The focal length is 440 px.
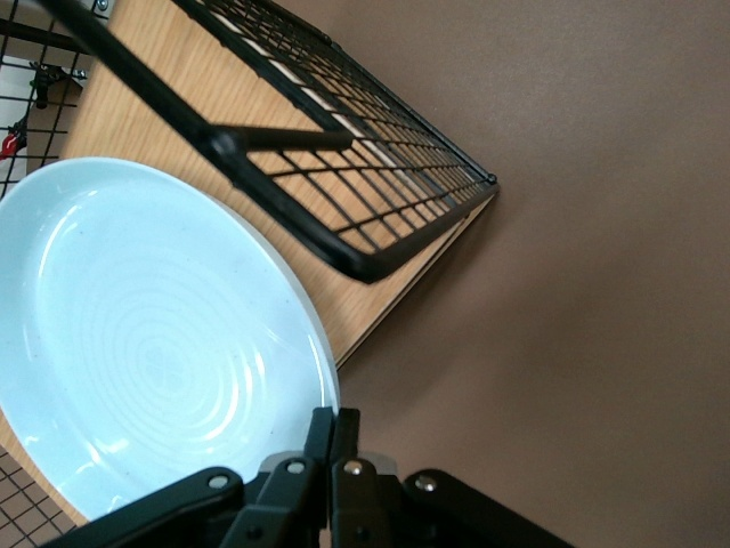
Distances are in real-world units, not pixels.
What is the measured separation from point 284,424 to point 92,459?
0.120 metres

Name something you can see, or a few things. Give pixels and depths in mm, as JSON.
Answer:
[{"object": "light blue plate", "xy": [148, 343], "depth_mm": 201}]

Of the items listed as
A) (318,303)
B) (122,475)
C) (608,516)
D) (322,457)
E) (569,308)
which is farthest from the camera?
(608,516)

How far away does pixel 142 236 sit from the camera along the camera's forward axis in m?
0.182

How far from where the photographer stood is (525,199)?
0.288m

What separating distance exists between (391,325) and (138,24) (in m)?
0.247

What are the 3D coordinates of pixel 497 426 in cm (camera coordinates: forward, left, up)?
(33.3, -9.8, -11.4)

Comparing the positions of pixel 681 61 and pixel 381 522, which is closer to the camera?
pixel 381 522

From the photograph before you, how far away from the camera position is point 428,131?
0.290m

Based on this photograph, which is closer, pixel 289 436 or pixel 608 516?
pixel 289 436

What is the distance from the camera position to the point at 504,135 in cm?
28.4

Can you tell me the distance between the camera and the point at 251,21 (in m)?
0.176

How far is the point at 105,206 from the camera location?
0.597ft

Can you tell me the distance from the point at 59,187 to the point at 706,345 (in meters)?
0.357

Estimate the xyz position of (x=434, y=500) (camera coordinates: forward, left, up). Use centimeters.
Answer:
(10.3, -1.6, -5.3)

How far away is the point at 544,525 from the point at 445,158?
0.961 ft

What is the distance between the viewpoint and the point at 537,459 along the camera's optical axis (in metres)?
0.328

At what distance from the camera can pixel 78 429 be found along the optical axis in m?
0.227
